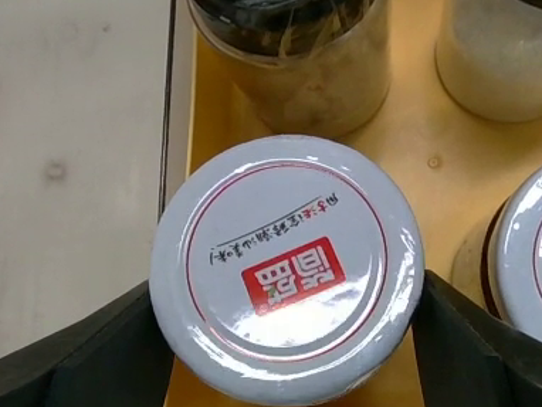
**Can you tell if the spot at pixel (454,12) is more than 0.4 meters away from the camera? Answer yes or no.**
No.

